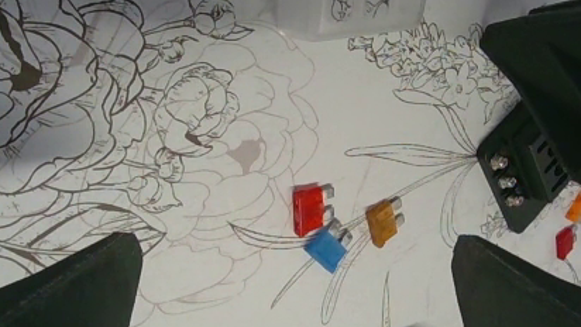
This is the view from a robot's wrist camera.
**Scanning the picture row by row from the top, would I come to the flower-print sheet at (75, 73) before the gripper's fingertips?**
yes

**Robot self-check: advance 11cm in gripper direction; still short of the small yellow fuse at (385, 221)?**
no

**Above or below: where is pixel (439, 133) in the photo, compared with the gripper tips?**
above

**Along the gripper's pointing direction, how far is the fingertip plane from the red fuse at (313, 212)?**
5.2cm

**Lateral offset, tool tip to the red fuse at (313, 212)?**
1.2cm to the right

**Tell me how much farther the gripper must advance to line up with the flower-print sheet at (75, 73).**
4.6cm

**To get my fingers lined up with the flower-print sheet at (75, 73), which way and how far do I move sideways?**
6.0cm to the left

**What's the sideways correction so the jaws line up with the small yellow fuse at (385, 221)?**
4.5cm to the right

